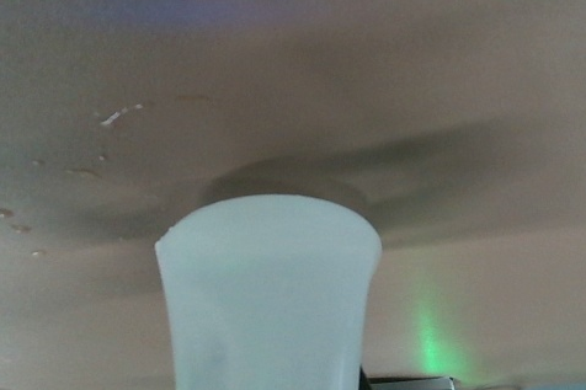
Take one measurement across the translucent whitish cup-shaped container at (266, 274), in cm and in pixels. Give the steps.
True size: about 4.9 cm
Opposite edges: (172, 343), (361, 343)
Size in pixels = 361 - 172 = 189 px
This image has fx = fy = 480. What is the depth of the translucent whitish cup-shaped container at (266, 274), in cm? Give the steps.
Distance = focal length * true size / size in pixels = 480 * 4.9 / 189 = 12.4 cm
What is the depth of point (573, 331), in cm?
33.3
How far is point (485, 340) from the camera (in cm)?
35.4
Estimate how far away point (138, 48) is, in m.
0.090
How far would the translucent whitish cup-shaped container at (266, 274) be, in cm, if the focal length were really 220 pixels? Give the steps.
Distance = focal length * true size / size in pixels = 220 * 4.9 / 189 = 5.7 cm
